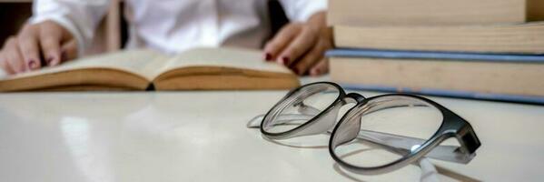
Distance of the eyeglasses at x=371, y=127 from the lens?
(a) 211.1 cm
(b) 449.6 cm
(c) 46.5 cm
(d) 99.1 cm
c

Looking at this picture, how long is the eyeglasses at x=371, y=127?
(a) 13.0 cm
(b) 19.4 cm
a

